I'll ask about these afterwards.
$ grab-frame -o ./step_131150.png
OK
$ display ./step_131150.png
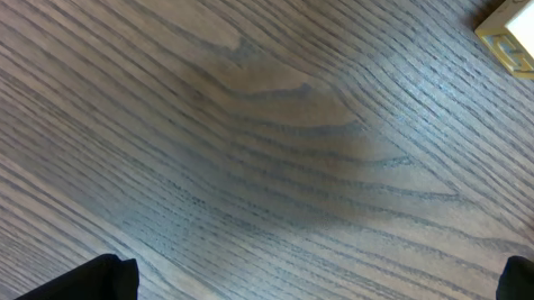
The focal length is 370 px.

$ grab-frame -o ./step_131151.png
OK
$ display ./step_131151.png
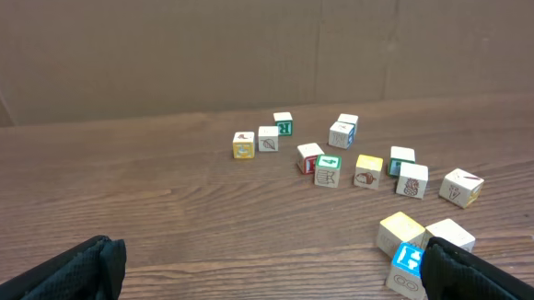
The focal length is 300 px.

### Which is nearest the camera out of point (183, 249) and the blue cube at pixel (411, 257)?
The blue cube at pixel (411, 257).

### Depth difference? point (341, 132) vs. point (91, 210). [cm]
9.6cm.

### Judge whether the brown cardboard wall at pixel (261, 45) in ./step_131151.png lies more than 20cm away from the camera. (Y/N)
Y.

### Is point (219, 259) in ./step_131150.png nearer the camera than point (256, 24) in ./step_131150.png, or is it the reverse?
Point (256, 24) in ./step_131150.png.

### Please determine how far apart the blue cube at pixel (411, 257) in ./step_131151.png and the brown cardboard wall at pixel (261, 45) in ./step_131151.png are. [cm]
45.4cm.

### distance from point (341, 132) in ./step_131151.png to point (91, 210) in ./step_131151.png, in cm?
35.7cm.

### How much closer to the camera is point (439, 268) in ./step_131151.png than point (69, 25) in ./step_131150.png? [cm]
9.7cm.

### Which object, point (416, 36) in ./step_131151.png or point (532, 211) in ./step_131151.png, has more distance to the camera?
Point (416, 36) in ./step_131151.png.

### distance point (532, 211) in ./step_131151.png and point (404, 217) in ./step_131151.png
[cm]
17.0cm.

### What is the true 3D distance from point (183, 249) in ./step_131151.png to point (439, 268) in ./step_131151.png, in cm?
26.9cm.

